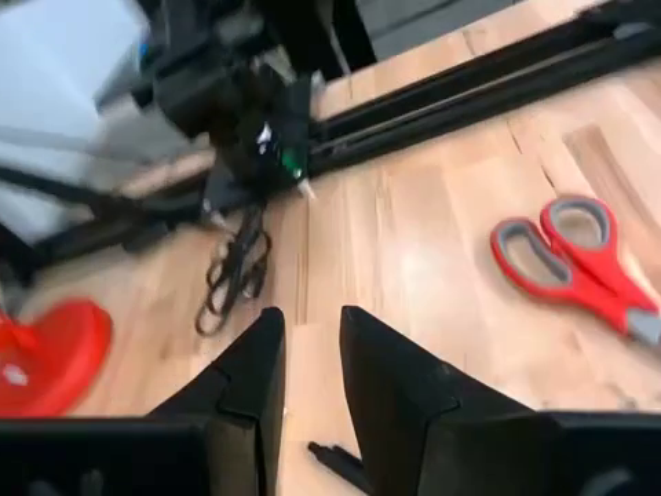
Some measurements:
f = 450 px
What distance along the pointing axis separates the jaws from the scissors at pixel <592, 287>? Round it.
That'd be 13 centimeters.
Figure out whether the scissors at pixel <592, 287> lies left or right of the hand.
Looks like right.
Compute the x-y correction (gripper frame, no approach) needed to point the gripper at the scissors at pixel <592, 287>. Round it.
Go 17 centimeters to the right and 5 centimeters down.
